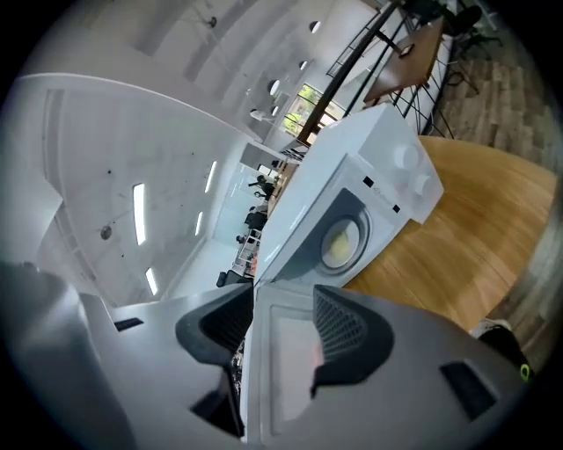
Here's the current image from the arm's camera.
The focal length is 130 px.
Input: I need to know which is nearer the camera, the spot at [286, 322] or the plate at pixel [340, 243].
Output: The spot at [286, 322].
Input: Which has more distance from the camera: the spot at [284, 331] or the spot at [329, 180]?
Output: The spot at [284, 331].
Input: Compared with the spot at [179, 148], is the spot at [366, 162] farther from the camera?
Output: No.
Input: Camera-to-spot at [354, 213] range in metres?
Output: 0.388 m.
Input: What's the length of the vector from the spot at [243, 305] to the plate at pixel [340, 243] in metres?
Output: 0.384 m.
